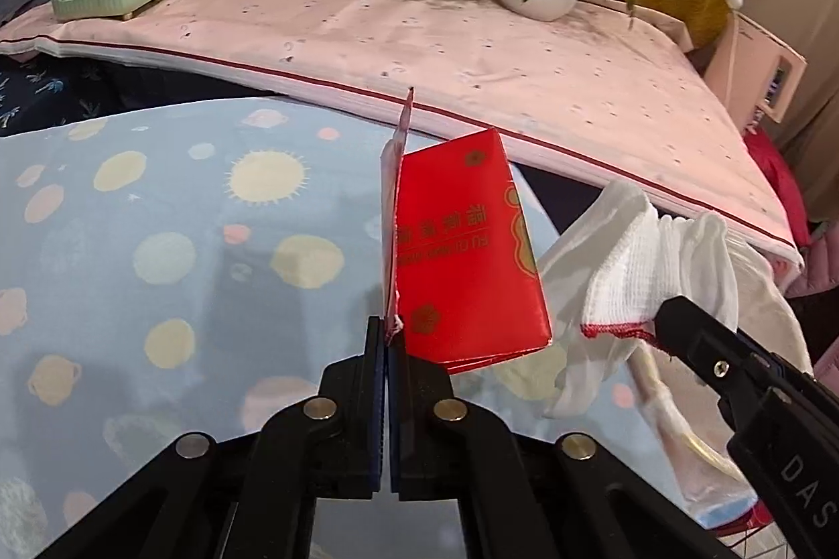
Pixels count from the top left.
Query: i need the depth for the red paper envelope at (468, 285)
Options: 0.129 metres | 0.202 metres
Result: 0.129 metres
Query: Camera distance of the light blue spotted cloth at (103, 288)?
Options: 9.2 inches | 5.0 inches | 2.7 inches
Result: 9.2 inches
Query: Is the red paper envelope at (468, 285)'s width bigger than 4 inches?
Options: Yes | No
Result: No
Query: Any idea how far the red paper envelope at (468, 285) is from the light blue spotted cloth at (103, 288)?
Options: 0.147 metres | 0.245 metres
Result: 0.245 metres
